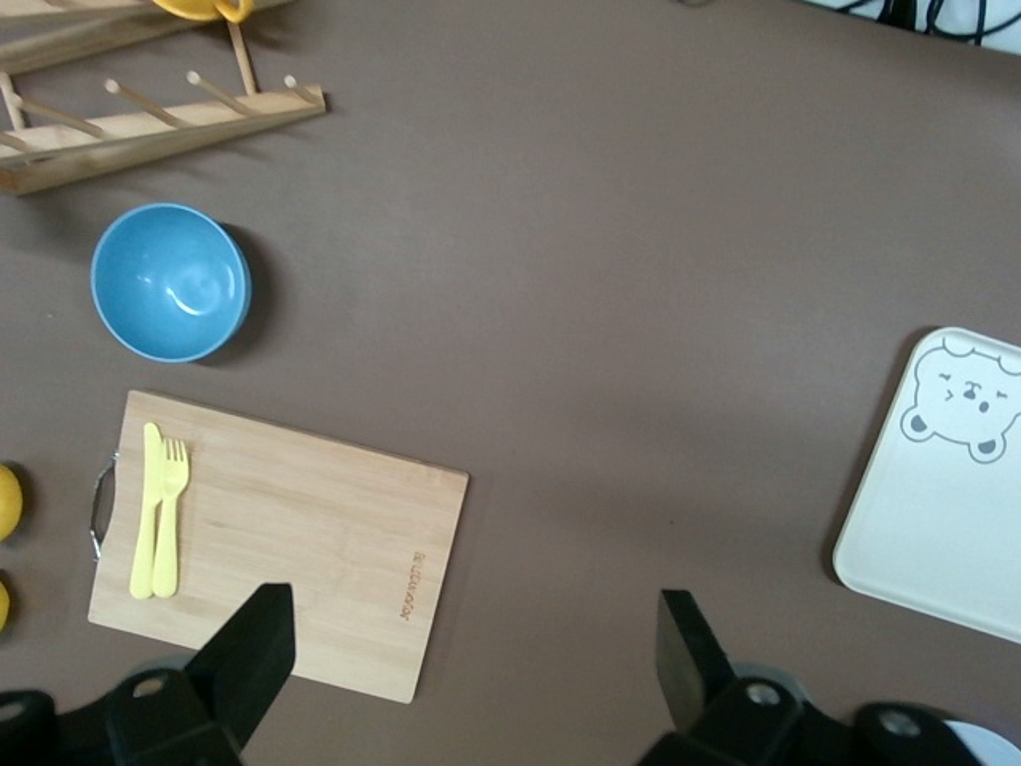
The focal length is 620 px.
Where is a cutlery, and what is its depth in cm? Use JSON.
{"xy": [168, 530], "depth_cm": 57.9}
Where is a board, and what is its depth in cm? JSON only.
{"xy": [305, 543], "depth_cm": 58.4}
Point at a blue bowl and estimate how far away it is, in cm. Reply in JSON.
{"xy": [171, 281], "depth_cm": 55.7}
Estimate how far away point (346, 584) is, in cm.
58.8
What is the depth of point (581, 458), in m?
0.586
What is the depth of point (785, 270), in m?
0.567
